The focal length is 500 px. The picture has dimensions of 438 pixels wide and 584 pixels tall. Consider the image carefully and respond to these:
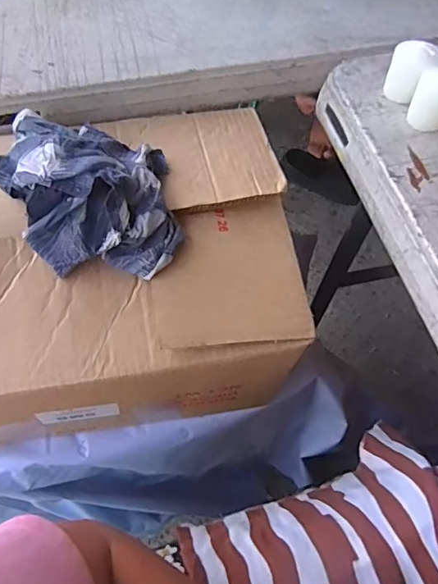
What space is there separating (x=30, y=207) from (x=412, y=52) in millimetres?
354

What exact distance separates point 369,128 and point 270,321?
0.200m

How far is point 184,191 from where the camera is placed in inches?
17.63

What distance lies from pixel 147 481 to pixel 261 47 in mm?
605

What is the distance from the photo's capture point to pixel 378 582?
0.379 metres

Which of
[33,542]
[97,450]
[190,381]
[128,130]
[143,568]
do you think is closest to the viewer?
[33,542]

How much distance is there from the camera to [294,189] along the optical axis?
135.9 cm

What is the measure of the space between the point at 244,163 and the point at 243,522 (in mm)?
323

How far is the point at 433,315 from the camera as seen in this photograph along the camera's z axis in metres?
0.397

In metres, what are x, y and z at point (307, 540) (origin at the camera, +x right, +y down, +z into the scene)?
(0.066, 0.191, 0.405)

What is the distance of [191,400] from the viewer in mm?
505

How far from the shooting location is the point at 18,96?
45.5cm

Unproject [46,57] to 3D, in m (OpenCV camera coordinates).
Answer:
(-0.175, -0.238, 0.482)

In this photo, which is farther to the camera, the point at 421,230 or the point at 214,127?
the point at 214,127

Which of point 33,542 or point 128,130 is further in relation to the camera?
point 128,130

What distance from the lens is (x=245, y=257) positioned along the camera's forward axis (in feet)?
1.420

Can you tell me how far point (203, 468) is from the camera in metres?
0.740

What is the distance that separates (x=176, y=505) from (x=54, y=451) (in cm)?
31.0

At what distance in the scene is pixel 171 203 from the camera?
437 mm

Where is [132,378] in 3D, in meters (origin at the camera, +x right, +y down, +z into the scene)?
(-0.070, 0.069, 0.397)

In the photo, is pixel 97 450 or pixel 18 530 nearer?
pixel 18 530

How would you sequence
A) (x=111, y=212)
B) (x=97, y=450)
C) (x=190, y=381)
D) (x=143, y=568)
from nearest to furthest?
1. (x=143, y=568)
2. (x=111, y=212)
3. (x=190, y=381)
4. (x=97, y=450)

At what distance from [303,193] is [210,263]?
98.9 centimetres
